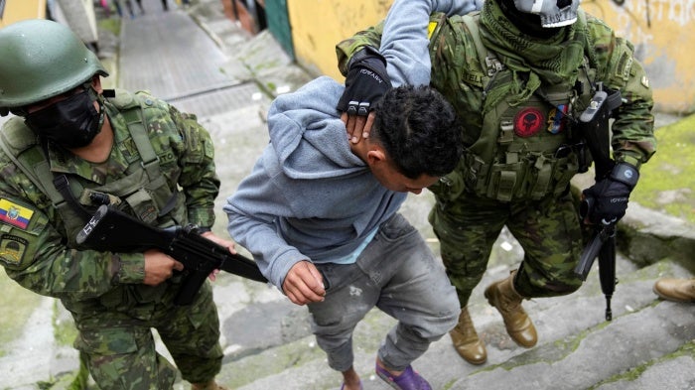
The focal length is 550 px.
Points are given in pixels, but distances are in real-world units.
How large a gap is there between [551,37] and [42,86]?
1701 millimetres

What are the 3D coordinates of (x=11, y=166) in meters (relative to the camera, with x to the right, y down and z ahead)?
(-1.11, -0.10, 1.83)

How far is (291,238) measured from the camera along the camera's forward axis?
192cm

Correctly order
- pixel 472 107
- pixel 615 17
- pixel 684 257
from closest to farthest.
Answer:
pixel 472 107
pixel 684 257
pixel 615 17

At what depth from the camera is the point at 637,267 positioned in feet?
10.9

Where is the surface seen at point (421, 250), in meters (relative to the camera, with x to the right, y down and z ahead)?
(0.28, 0.21, 2.09)

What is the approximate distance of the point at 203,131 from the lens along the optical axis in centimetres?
230

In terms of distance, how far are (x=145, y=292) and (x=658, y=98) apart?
159 inches

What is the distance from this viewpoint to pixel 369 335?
327 cm

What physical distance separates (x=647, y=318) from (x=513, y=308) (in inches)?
24.7

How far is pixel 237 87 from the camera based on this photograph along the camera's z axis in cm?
838

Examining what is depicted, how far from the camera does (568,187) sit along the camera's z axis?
230cm

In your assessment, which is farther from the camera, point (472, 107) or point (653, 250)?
point (653, 250)

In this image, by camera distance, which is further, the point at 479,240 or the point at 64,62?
the point at 479,240

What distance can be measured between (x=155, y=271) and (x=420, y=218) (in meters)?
2.82

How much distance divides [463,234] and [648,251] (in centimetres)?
148

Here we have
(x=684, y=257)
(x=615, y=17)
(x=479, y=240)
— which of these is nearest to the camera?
(x=479, y=240)

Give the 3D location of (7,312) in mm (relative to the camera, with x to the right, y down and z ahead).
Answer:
(-2172, 748, 3539)

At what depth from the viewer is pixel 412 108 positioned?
1.50m

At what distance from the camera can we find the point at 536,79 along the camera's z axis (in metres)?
1.94

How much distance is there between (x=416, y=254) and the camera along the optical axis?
6.79 ft

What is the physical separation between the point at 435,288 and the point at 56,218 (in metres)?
1.37

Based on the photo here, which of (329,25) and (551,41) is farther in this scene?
(329,25)
